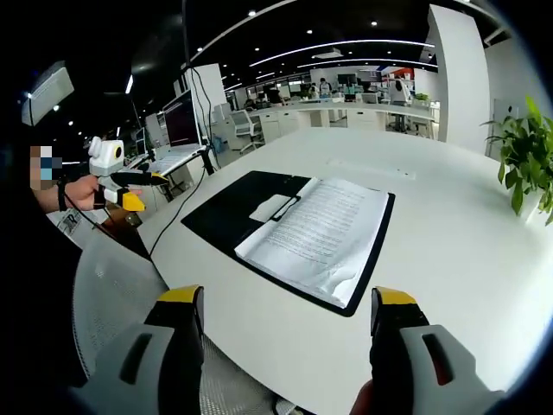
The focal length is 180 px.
The spot at pixel column 279, row 56 or the spot at pixel column 400, row 90: which one is nearer the camera?
1. the spot at pixel column 400, row 90 2. the spot at pixel column 279, row 56
1
What depth does the camera see the spot at pixel column 149, row 242 at?
1. 0.63 m 2. 0.41 m
2
in the picture how much farther away the spot at pixel column 352, row 80 is than the spot at pixel column 165, row 116
1. 2.51 m 2. 3.58 m
2
Distance from the spot at pixel column 149, row 242 to the spot at pixel column 400, row 90?
1. 4.96 m 2. 3.18 m 3. 7.73 m
1
